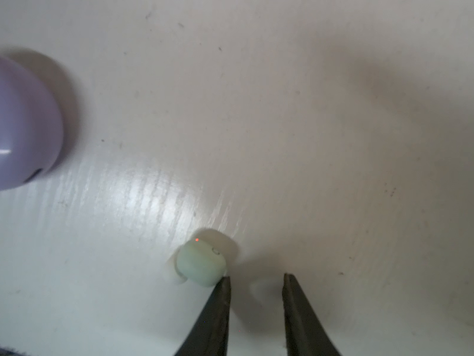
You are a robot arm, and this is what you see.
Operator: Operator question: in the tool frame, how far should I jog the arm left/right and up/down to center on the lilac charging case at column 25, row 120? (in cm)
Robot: left: 8.1 / up: 7.1
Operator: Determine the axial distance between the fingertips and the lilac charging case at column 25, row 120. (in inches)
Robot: 0.4
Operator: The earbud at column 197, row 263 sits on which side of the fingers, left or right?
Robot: left
